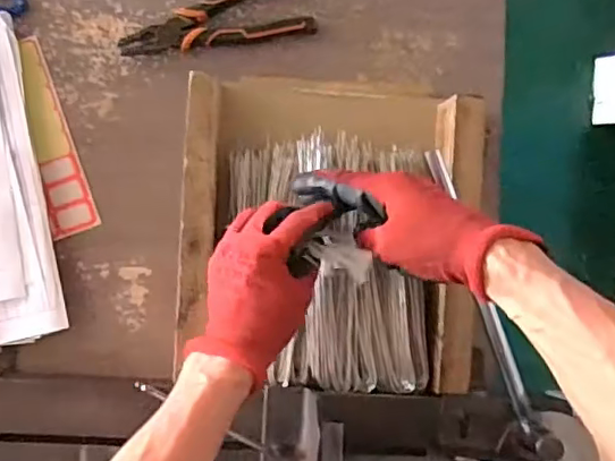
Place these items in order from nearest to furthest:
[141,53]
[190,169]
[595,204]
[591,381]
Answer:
[591,381]
[190,169]
[141,53]
[595,204]

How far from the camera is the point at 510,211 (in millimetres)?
1411

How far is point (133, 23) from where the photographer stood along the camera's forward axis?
619 millimetres

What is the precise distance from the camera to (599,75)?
131.8cm

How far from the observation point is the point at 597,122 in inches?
51.58

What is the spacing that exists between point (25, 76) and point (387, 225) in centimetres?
37.4

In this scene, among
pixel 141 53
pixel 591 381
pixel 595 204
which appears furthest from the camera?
pixel 595 204

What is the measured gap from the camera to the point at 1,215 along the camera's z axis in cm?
57.5

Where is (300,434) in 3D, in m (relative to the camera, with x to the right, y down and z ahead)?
(-0.008, 0.181, 0.568)

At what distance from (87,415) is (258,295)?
0.209 meters

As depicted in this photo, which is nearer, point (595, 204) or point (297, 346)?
point (297, 346)

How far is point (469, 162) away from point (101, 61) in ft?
1.187

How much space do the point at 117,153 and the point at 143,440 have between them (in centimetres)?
30.0

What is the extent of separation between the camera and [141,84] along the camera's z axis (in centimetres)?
61.1

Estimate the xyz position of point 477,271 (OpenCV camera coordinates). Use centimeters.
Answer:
(11.2, 2.7, 43.4)

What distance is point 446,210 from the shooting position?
45.2 centimetres

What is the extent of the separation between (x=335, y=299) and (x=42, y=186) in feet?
0.964

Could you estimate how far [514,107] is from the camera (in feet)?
4.651

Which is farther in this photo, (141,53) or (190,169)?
(141,53)

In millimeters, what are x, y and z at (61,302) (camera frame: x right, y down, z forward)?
(-229, 67, 580)

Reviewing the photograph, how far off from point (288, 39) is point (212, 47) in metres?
0.076

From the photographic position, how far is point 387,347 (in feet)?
1.938

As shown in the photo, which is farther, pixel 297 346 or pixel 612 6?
pixel 612 6
